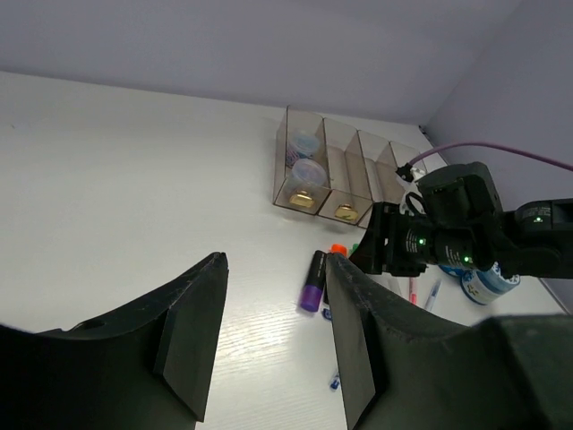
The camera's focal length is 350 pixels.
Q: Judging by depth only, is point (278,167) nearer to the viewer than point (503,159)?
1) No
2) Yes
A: 2
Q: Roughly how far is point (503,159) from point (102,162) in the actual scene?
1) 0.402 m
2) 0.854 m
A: 2
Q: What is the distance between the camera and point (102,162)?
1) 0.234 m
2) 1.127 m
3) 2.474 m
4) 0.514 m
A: 4
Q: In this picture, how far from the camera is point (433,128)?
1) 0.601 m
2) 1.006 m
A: 2
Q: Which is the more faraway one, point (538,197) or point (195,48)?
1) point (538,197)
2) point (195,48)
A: 1
